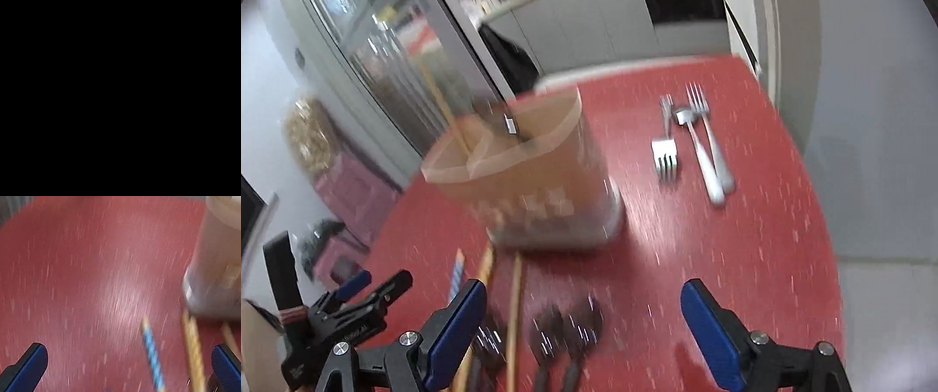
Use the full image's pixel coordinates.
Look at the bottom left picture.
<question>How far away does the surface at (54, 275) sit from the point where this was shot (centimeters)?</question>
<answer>approx. 25.6 cm</answer>
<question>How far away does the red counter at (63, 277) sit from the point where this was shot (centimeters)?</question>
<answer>approx. 25.3 cm</answer>
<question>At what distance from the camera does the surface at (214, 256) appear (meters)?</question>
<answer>approx. 0.172 m</answer>
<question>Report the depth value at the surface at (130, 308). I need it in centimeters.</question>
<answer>approx. 21.9 cm</answer>
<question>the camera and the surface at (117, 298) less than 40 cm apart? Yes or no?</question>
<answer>yes</answer>
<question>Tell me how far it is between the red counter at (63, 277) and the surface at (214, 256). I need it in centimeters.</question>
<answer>approx. 18.5 cm</answer>
